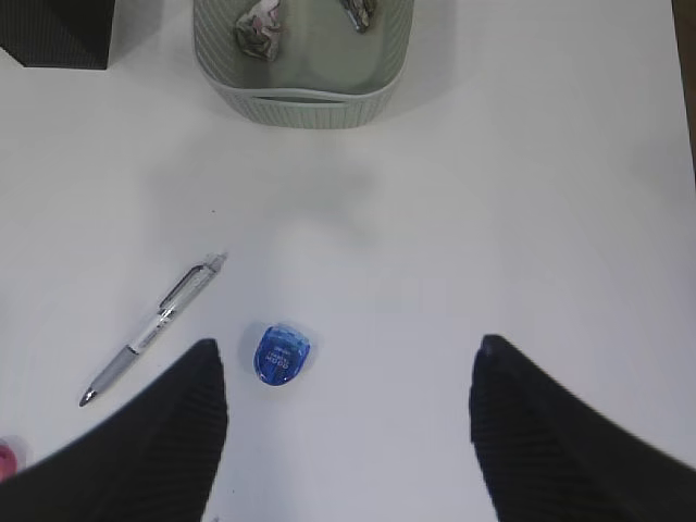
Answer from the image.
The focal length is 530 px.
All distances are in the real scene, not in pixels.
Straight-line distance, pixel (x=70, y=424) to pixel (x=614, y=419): 0.412 m.
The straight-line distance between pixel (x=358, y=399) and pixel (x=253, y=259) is 0.137 m.
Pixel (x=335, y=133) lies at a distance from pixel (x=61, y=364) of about 0.282 m.
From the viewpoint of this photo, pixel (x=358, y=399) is 0.409 m away.
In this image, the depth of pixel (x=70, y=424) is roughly 0.405 m.
